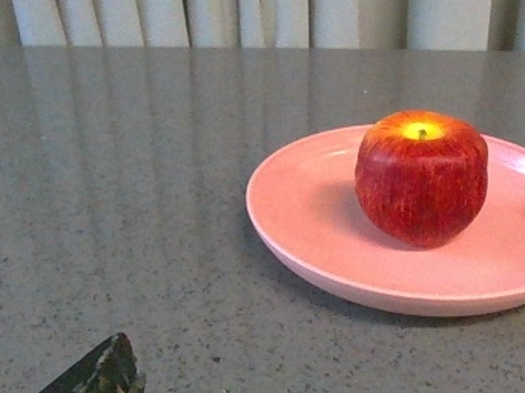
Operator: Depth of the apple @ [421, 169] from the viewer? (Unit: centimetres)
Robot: 30.3
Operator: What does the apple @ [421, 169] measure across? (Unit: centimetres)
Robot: 6.9
